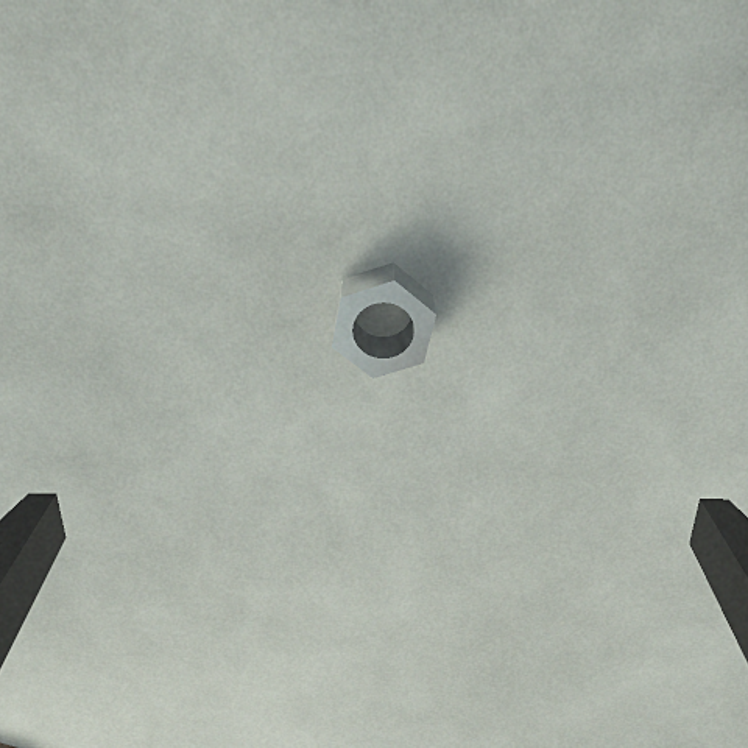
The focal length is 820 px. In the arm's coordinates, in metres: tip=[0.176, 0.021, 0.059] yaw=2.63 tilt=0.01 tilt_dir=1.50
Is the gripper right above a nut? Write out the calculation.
Nut: pixel (384, 348)
Going straight down, the gripper lands at: (376, 327)
Error right in the image ≈ 0.001 m
Error up in the image ≈ -0.002 m
Image right, in the arm's axes = (cos(yaw), sin(yaw)) = (cos(2.63), sin(2.63)) = (-0.872, 0.490)
Image up, in the arm's axes = (-sin(yaw), cos(yaw)) = (-0.490, -0.872)
Move = error right × image right + error up × image up = 0.001 × (-0.872, 0.490) + (-0.002) × (-0.490, -0.872) = (0.000, 0.002) m
New position = tip + move = (0.176, 0.021) + (0.000, 0.002) = (0.176, 0.023) m
Length of the move = √(0.000² + 0.002²) = 0.002 m
Lined up (within 0.02 m)? 0.002 < 0.02, so yes
